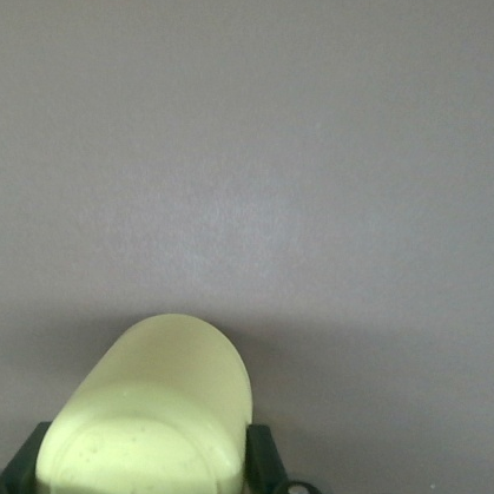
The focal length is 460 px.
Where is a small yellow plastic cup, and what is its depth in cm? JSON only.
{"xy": [140, 459], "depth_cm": 11.8}
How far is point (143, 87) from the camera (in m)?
0.208
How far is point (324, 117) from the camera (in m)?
0.200
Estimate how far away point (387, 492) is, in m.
0.196
